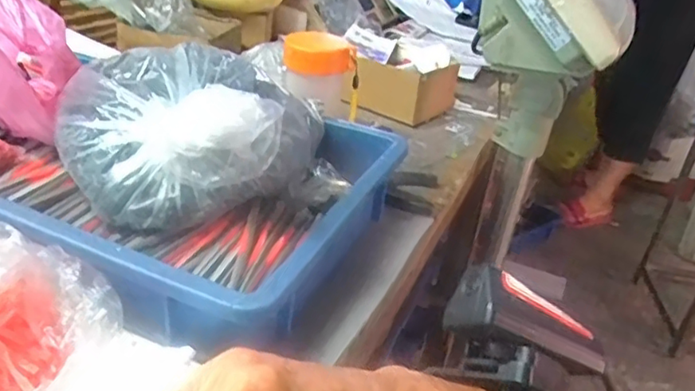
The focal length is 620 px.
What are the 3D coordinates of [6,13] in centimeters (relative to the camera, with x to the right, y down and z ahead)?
(-24.1, -12.8, 43.5)

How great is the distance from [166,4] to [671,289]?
1.489 m

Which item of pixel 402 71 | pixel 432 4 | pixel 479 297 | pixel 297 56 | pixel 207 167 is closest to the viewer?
pixel 479 297

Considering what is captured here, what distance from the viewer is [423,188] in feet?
2.250

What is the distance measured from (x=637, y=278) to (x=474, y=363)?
160.2 centimetres

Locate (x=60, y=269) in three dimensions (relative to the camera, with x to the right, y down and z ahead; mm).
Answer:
(-188, 48, 403)

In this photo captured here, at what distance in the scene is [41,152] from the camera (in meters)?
0.516

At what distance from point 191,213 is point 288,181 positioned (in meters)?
0.105

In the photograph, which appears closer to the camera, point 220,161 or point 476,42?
point 220,161

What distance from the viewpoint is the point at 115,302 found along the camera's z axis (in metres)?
0.406

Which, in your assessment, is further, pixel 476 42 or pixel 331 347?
pixel 476 42

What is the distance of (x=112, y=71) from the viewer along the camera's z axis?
50.5 cm

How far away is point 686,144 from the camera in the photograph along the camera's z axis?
6.677 ft

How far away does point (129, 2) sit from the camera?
825 mm

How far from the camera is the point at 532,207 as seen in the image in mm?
1863

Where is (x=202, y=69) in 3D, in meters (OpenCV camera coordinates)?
(-0.119, -0.103, 0.502)

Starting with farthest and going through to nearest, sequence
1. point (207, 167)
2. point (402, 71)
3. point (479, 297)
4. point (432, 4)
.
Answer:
point (432, 4), point (402, 71), point (207, 167), point (479, 297)

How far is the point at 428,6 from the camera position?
1.421 meters

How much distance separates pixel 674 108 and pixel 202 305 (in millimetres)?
2211

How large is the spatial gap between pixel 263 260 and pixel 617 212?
6.146ft

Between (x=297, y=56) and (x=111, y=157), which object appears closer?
(x=111, y=157)

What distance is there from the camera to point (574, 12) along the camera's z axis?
56.4 centimetres

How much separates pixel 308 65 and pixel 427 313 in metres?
0.797
